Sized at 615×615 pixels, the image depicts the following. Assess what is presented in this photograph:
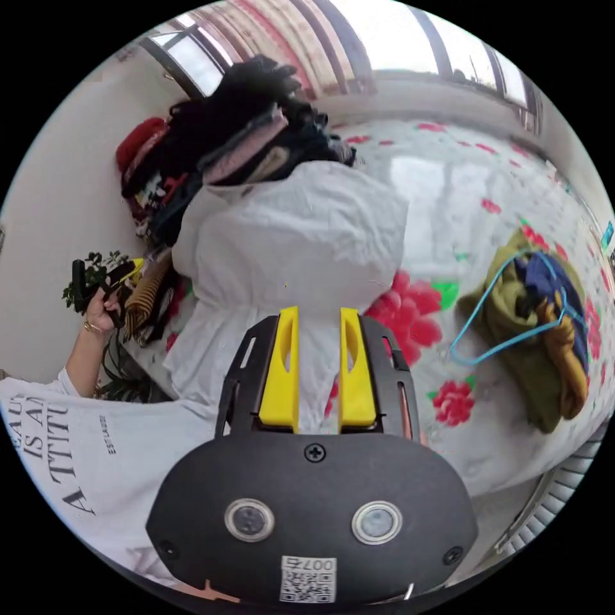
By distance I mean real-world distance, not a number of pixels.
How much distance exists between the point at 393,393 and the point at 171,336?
683mm

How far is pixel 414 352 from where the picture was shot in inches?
10.59

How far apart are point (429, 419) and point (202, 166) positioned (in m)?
0.81

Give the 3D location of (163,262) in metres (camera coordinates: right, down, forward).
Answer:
(-0.570, -0.192, 0.547)

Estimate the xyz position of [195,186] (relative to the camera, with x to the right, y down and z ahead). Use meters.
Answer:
(-0.351, -0.386, 0.400)

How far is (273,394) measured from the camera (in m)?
0.07

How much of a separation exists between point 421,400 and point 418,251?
299mm

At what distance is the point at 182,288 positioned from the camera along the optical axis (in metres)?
0.58

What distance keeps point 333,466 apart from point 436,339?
0.31 m

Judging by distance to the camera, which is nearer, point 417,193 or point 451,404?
point 451,404

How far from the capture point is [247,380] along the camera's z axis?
7.1 centimetres

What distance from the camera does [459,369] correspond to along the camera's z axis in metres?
0.23

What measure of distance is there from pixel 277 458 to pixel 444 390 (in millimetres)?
308

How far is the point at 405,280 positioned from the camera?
1.061ft

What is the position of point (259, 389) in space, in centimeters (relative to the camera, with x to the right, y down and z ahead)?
(-2.0, 3.2, 6.7)

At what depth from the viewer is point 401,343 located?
28.4 cm

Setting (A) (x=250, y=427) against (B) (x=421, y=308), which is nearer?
(A) (x=250, y=427)

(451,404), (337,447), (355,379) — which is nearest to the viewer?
(337,447)

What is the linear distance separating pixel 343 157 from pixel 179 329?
2.393ft

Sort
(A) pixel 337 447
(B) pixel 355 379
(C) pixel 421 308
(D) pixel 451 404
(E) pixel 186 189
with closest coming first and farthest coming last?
1. (A) pixel 337 447
2. (B) pixel 355 379
3. (D) pixel 451 404
4. (C) pixel 421 308
5. (E) pixel 186 189

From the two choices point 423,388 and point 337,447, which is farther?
point 423,388

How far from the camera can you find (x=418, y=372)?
0.835ft

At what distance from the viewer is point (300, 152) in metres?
0.38
